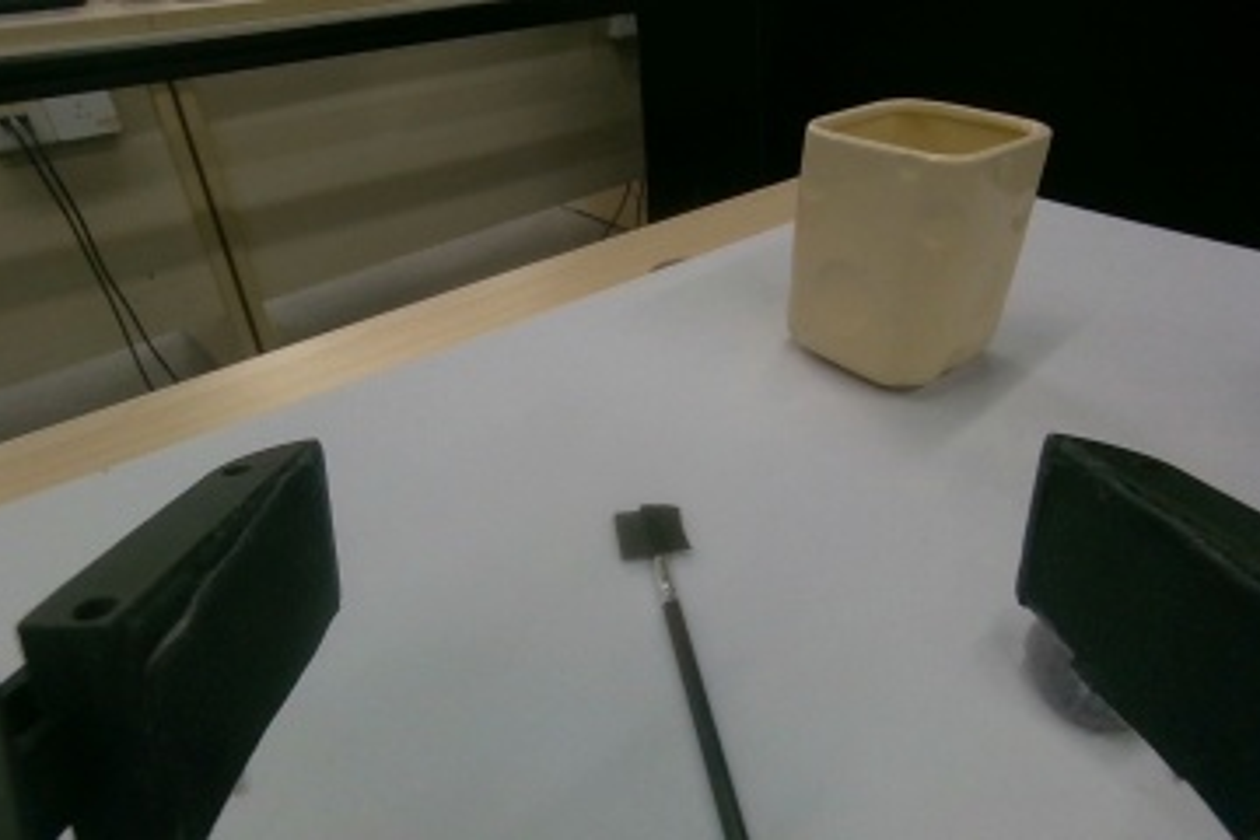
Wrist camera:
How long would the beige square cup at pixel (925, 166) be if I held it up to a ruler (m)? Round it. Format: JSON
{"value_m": 0.13}

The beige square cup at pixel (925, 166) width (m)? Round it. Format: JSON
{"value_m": 0.09}

